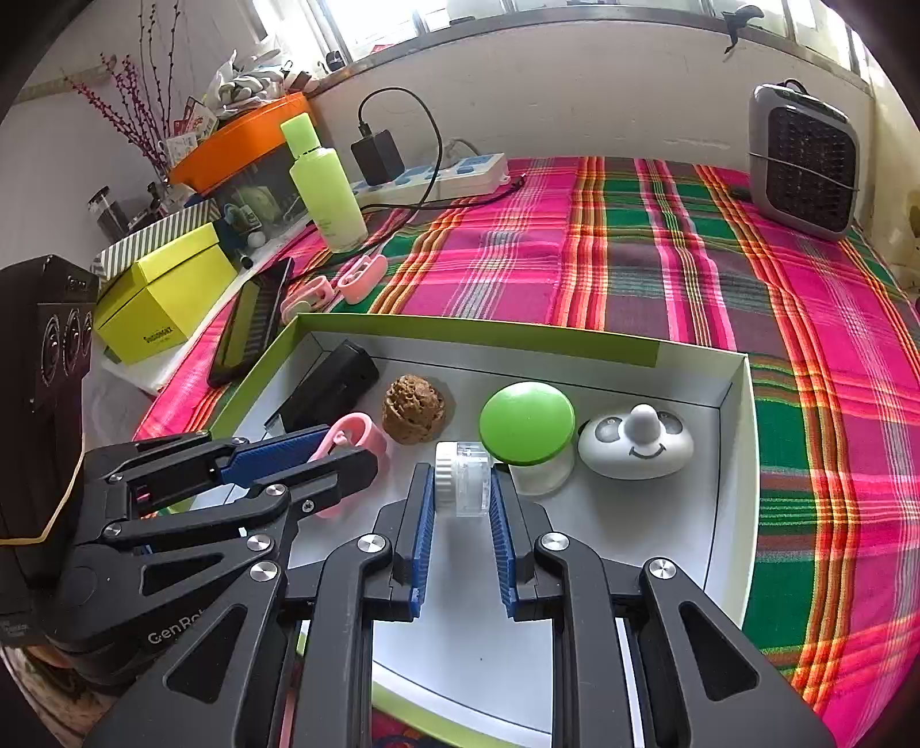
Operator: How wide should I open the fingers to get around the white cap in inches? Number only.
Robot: 0.7
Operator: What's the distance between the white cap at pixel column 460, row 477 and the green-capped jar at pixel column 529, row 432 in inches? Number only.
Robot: 1.1
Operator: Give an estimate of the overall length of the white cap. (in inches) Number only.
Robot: 1.0
